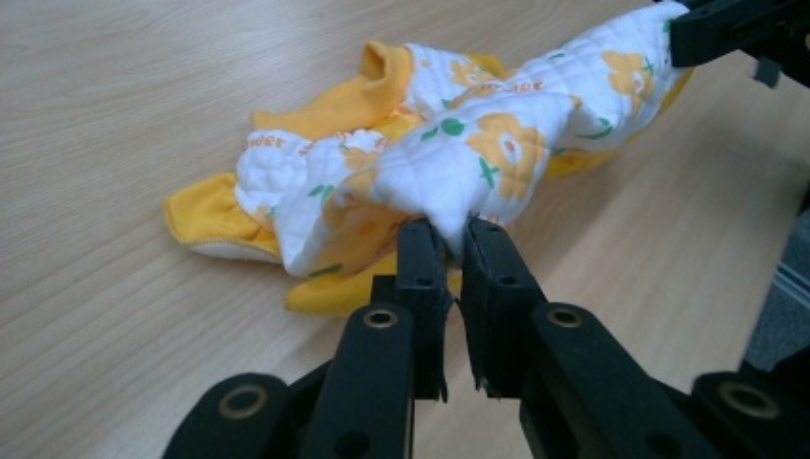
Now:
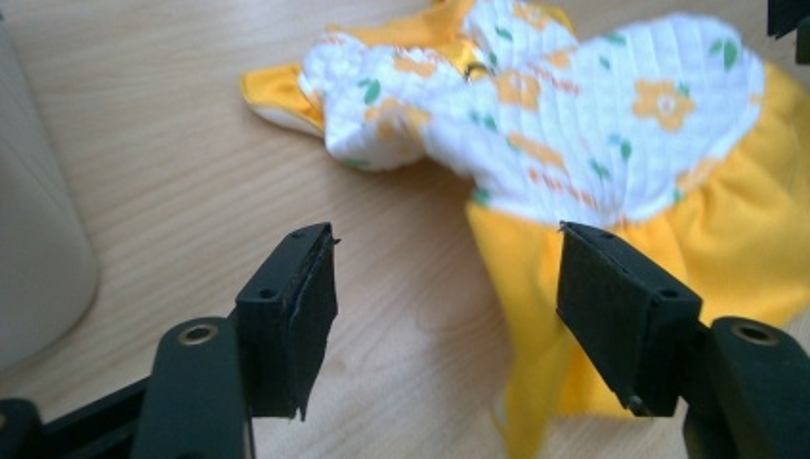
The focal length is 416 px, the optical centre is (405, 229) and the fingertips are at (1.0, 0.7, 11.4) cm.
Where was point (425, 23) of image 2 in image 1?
[365, 101]
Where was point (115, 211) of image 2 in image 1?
out of view
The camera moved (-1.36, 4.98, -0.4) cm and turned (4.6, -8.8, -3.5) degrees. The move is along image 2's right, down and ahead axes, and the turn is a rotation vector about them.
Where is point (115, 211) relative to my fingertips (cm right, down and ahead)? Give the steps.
In image 1: out of view, so can't triangulate
Depth by eye ≈ 19.1 cm
Right of the camera = (x − centre x) × depth / focal length = (115 − 405) × 19.1 / 416 = -13.3 cm
Down from the camera = (y − centre y) × depth / focal length = (211 − 229) × 19.1 / 416 = -0.8 cm
From the fingertips = (right, down, depth) − fingertips = (-13.3, -0.8, 19.1) − (1.0, 0.7, 11.4) = (-14.3, -1.5, 7.7) cm
Would closing now pinch that exact spot? no
